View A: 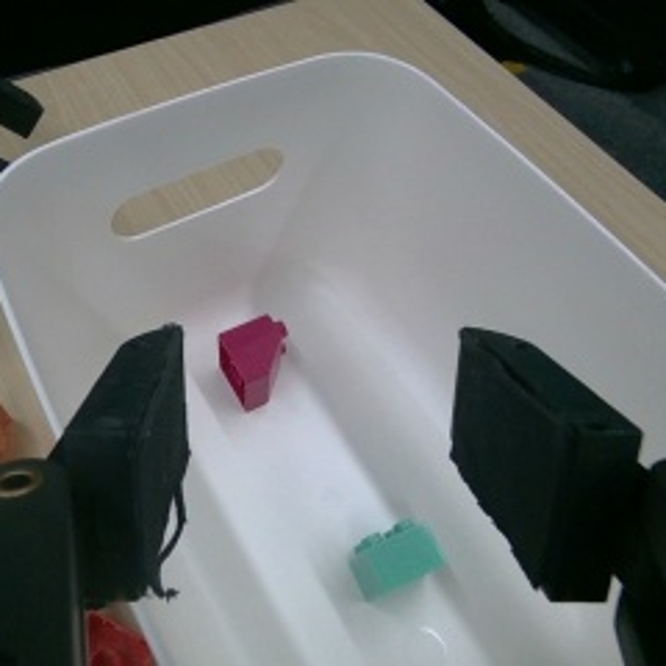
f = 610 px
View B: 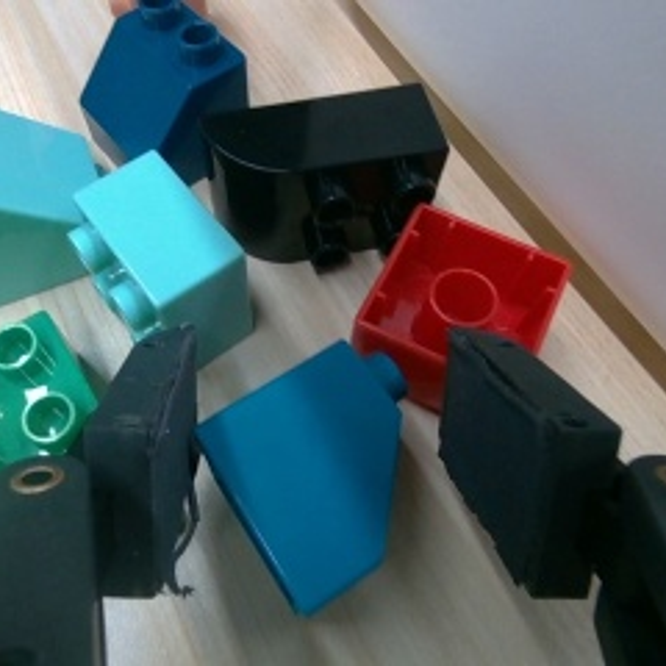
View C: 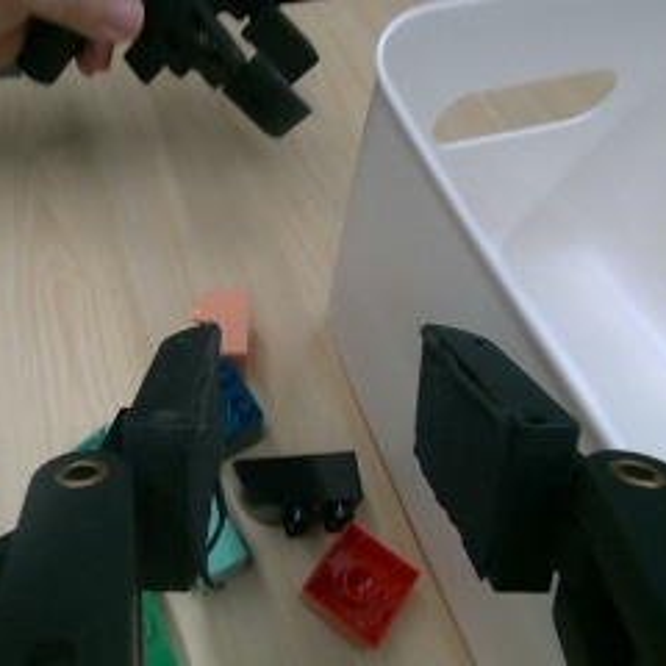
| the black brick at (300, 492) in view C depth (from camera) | 8.8 inches. |
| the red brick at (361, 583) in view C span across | 1.2 inches. |
